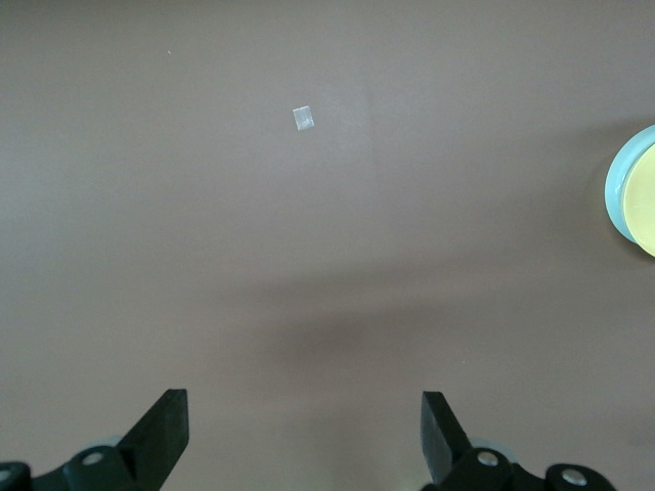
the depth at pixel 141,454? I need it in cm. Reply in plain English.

In camera coordinates, pixel 141,454 has a depth of 11.5 centimetres.

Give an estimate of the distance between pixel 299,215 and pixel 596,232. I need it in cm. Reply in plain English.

Going straight from pixel 299,215 to pixel 596,232 covers 43.5 centimetres.

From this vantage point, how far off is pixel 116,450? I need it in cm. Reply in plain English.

Pixel 116,450 has a depth from the camera of 10.5 centimetres.

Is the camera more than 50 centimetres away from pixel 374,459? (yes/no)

Yes.

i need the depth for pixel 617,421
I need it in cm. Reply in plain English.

Seen from the camera, pixel 617,421 lies at a depth of 62.3 centimetres.

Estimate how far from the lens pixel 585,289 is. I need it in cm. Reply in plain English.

The camera sees pixel 585,289 at a depth of 58.9 centimetres.

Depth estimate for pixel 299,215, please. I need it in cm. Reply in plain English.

Seen from the camera, pixel 299,215 lies at a depth of 58.5 centimetres.

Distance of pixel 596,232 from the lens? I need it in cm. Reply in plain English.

The picture puts pixel 596,232 at a depth of 57.5 centimetres.

